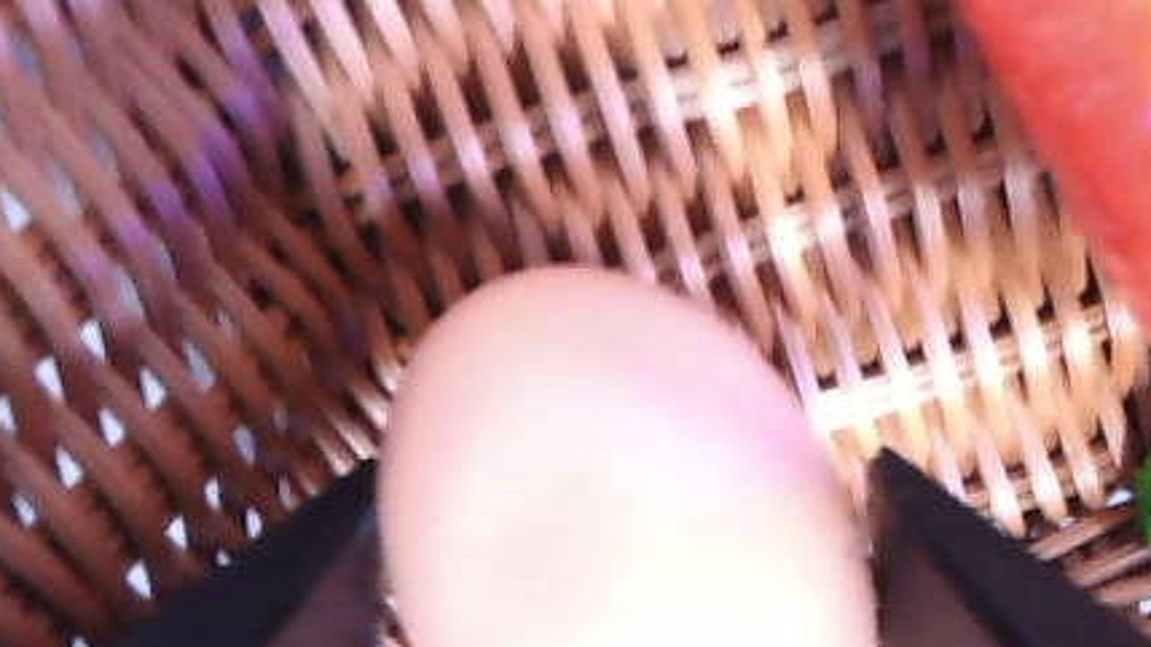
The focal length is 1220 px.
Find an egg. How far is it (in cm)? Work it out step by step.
Position in the image: (626, 549)
Edges: (385, 553), (865, 553)
Size in pixels = 865 - 385 = 480 px
True size: about 4.3 cm
Distance = focal length * true size / size in pixels = 1220 * 4.3 / 480 = 10.9 cm
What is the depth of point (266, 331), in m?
0.125
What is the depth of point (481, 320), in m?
0.113
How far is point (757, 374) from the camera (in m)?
0.115
